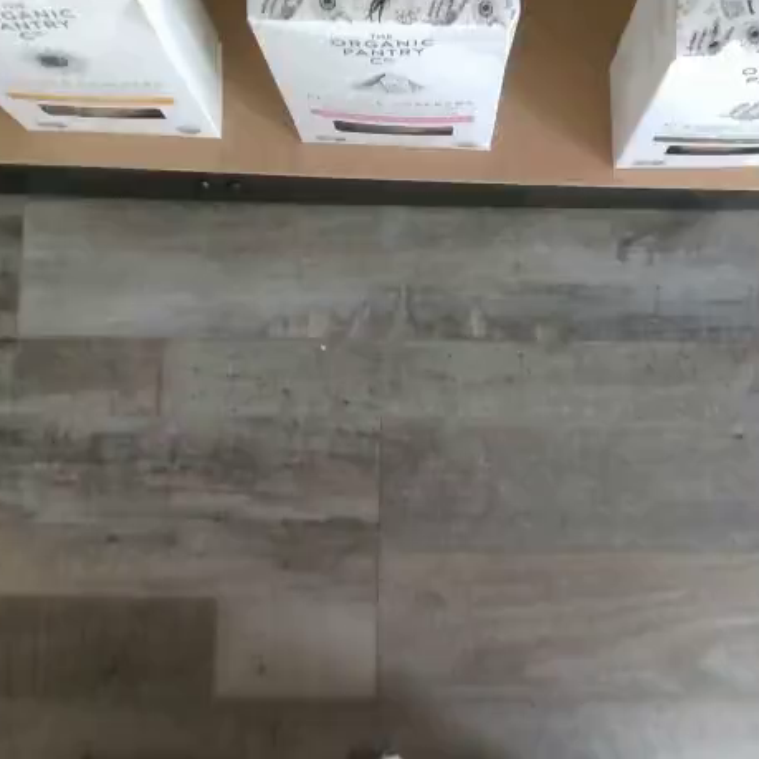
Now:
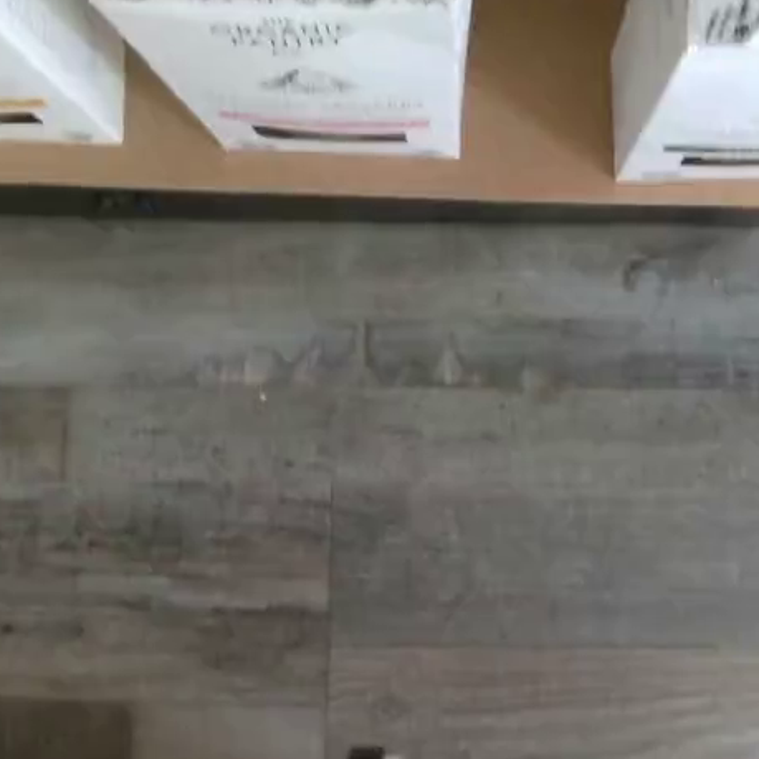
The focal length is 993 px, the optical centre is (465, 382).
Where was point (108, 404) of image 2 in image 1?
[196, 353]
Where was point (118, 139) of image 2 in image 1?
[218, 133]
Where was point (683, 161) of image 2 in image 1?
[668, 150]
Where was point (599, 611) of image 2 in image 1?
[600, 521]
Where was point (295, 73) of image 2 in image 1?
[382, 77]
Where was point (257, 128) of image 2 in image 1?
[336, 123]
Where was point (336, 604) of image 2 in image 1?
[385, 516]
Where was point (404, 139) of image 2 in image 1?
[451, 133]
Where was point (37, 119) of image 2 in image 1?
[162, 115]
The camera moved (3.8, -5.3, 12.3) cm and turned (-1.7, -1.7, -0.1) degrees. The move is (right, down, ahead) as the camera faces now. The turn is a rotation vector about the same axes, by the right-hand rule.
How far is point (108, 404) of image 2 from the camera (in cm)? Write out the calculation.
In image 1: (196, 353)
Lens distortion: small
Corrected for the turn = (196, 353) rotated by (1.7, 1.7, 0.1) degrees = (227, 323)
Shift in x = 227 − 108 = 119 px
Pixels from centre = 227 − 465 = -238 px
Depth = (focal length × move right − pixels from centre × move ahead) ÷ shift = (993 × 3.8 − (-238) × 12.3) ÷ 119 = (3773.4 − (-2927.4)) ÷ 119 = 6700.8 ÷ 119 = 56.3 cm
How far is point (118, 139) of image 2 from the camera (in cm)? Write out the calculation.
In image 1: (218, 133)
Lens distortion: small
Corrected for the turn = (218, 133) rotated by (1.7, 1.7, 0.1) degrees = (248, 103)
Shift in x = 248 − 118 = 130 px
Pixels from centre = 248 − 465 = -217 px
Depth = (focal length × move right − pixels from centre × move ahead) ÷ shift = (993 × 3.8 − (-217) × 12.3) ÷ 130 = (3773.4 − (-2669.1)) ÷ 130 = 6442.5 ÷ 130 = 49.6 cm
